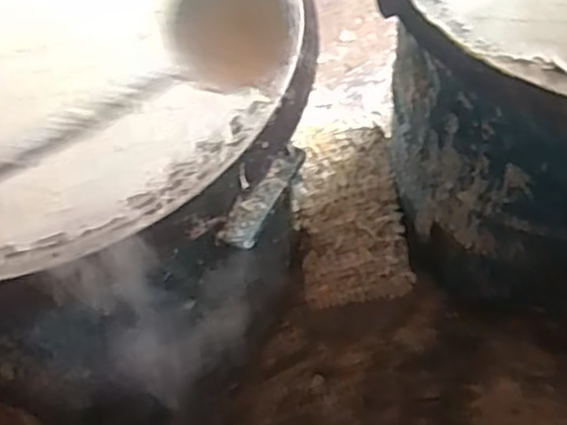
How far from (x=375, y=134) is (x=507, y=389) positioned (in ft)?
1.779

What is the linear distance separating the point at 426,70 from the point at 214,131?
0.360m

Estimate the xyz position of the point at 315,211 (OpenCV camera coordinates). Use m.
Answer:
(0.064, -0.007, 1.329)

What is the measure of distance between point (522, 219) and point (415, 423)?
1.524 ft

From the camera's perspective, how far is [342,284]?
1261 mm

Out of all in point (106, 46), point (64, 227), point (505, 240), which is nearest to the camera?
point (64, 227)

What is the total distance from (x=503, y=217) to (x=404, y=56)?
29.8cm

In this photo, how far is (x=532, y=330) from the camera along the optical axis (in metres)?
1.325

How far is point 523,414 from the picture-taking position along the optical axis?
4.212 ft

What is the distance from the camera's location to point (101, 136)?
0.734m

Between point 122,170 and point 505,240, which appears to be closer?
point 122,170

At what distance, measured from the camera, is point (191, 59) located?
1.901ft

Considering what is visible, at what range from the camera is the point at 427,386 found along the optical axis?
133.0 cm

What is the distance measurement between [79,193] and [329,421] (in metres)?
0.788

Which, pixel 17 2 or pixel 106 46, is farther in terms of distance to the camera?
pixel 17 2

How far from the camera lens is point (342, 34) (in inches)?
69.75

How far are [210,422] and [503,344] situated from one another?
1.828 ft

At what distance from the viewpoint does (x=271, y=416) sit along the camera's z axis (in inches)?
52.58

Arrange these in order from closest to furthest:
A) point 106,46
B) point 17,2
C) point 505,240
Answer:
point 106,46 < point 17,2 < point 505,240

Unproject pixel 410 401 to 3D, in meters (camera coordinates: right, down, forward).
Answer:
(0.239, 0.340, 1.323)

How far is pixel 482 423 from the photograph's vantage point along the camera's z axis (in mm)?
1290

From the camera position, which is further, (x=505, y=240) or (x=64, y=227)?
(x=505, y=240)

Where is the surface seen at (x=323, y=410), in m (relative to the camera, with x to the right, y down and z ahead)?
(0.079, 0.352, 1.333)
